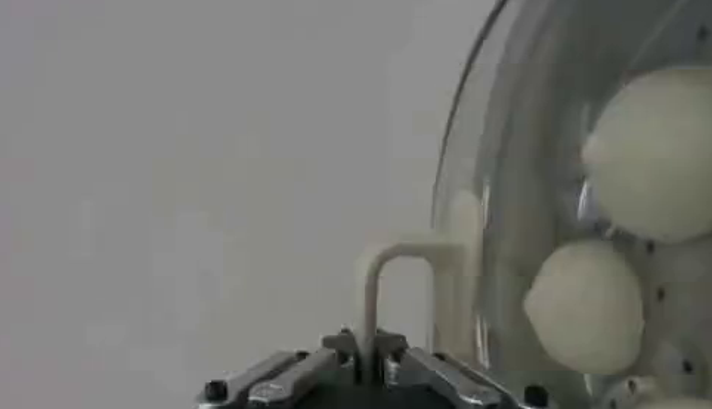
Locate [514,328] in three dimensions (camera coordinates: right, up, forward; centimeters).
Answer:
(10.4, -8.2, 32.2)

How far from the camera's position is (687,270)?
22.9 cm

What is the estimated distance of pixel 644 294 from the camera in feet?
0.825

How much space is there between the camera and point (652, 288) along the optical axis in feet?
0.814

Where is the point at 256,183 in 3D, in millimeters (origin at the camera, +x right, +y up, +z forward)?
(-99, 20, 482)

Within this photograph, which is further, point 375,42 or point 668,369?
point 375,42

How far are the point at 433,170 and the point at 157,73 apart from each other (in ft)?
0.940

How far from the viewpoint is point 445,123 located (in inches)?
19.49

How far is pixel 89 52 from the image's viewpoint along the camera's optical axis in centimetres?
45.9

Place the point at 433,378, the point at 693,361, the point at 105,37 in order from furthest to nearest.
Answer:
1. the point at 105,37
2. the point at 693,361
3. the point at 433,378

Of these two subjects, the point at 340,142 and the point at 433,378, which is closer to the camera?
the point at 433,378

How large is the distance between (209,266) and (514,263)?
0.302 meters

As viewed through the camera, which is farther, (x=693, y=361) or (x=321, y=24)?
(x=321, y=24)

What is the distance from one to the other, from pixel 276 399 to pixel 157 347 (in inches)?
16.86

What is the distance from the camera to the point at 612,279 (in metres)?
0.260

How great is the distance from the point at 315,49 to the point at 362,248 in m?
0.204

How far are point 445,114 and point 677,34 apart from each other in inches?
10.66

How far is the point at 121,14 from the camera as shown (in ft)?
1.501

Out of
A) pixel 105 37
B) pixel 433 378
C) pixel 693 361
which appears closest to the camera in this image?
pixel 433 378

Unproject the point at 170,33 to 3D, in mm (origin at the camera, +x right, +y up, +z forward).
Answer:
(-177, 164, 462)

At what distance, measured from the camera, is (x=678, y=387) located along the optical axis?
0.229 meters

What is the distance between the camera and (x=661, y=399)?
240 mm

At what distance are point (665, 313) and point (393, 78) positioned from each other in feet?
1.059
